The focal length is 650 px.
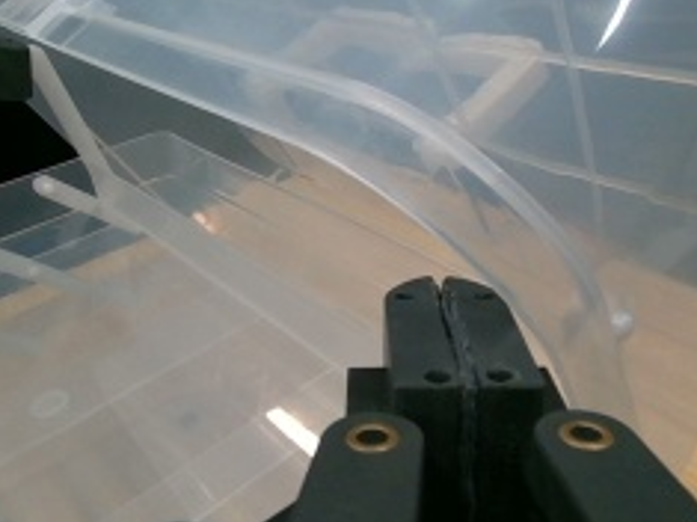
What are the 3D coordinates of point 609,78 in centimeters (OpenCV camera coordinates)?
(4.2, -2.9, 10.2)

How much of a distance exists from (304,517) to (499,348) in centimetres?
3.8

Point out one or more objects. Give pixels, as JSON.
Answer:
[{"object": "transparent tray", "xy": [54, 375]}]

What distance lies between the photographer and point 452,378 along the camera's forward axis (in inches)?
3.19

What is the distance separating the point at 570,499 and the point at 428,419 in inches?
0.92

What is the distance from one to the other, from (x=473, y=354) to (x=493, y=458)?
0.014 metres

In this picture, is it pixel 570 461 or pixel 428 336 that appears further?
pixel 428 336

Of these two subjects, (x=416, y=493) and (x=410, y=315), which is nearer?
(x=416, y=493)

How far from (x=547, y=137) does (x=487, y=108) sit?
0.41 inches

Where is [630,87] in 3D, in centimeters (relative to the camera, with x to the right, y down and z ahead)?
(4.7, -2.9, 10.5)

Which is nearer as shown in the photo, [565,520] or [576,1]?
[565,520]

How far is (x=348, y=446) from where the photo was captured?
6.9 centimetres

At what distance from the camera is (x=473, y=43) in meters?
0.098

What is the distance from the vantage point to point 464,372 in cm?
8.3

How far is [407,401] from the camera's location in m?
0.079

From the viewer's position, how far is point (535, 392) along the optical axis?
77 mm

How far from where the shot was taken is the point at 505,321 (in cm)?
9.2

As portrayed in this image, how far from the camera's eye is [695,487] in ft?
1.114
